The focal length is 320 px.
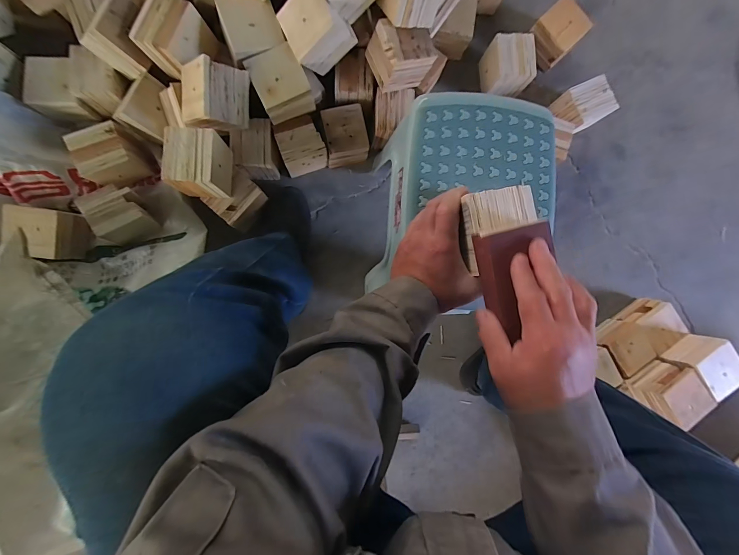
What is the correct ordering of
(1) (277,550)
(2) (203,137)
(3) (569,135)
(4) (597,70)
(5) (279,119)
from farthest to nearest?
(4) (597,70) > (3) (569,135) > (5) (279,119) > (2) (203,137) > (1) (277,550)

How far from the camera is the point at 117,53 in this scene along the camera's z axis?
0.602 metres

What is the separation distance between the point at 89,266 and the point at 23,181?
0.692ft

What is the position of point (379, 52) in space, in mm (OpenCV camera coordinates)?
(19, -428, 615)

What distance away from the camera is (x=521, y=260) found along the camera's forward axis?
31.8cm

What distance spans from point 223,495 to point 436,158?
17.08 inches

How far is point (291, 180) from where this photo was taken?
73.8 centimetres

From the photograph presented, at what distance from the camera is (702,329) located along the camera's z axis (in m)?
0.822

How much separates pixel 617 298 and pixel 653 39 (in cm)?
67.5

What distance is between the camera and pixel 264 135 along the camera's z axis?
65.4 centimetres

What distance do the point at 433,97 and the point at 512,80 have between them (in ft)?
1.224

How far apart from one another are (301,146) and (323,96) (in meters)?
0.131

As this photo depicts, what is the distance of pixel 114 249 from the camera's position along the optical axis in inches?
28.85

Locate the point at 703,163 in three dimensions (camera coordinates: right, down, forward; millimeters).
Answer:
(855, -292, 827)

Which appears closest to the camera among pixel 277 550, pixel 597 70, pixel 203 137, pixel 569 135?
pixel 277 550

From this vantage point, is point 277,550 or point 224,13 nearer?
point 277,550

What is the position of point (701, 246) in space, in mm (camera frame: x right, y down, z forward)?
(856, -79, 834)

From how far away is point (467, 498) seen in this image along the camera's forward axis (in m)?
0.753

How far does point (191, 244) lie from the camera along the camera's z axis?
685 mm

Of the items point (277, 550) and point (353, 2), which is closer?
point (277, 550)

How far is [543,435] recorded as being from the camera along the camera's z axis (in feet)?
0.891

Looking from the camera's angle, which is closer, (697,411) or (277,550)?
(277,550)

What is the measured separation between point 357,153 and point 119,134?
1.598 feet
